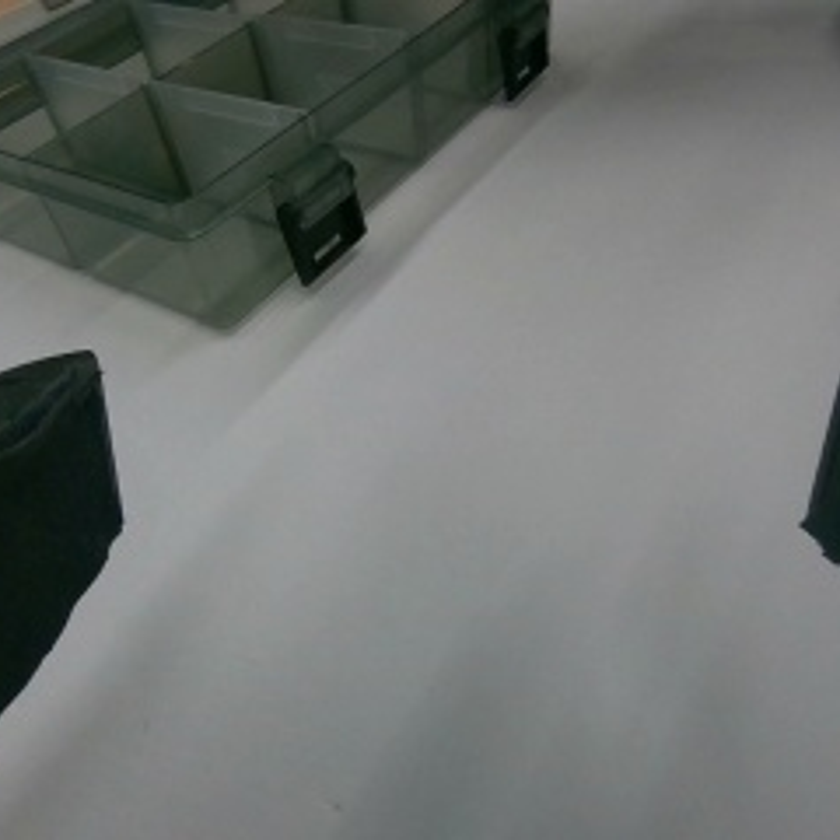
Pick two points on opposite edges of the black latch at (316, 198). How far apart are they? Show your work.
Physical size ≈ 2.8 cm
Opposite edges: (304, 160), (336, 256)
Size in the image = √((336 − 304)² + (256 − 160)²) = 101 px
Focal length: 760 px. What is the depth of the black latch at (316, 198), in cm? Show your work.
Distance = focal length × physical size ÷ size in the image = 760 × 2.8 ÷ 101 = 21.1 cm
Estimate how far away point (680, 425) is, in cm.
17.1
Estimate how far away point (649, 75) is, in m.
0.286
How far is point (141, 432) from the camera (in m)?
0.189
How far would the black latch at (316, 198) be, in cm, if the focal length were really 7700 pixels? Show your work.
Distance = focal length × physical size ÷ size in the image = 7700 × 2.8 ÷ 101 = 213.5 cm
